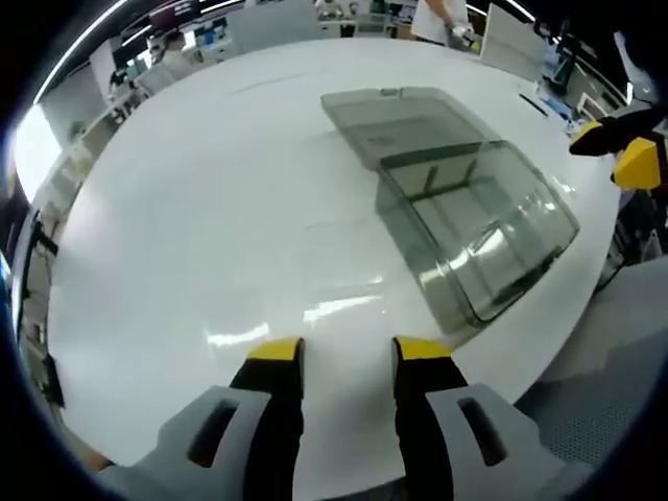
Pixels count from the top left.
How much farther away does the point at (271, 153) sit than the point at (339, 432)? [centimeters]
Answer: 11.9cm
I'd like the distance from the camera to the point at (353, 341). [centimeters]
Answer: 12.7cm
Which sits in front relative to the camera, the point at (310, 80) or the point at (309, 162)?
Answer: the point at (309, 162)
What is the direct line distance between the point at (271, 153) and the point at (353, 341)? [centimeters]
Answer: 19.8cm
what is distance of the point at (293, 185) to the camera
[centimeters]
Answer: 19.1cm
